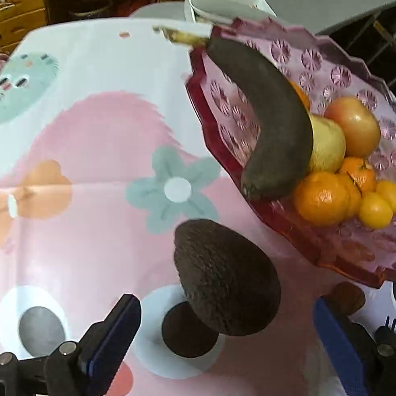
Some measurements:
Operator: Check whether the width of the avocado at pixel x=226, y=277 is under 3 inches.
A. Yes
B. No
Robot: A
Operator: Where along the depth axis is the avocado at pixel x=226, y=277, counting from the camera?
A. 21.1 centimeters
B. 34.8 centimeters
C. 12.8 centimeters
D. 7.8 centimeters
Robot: C
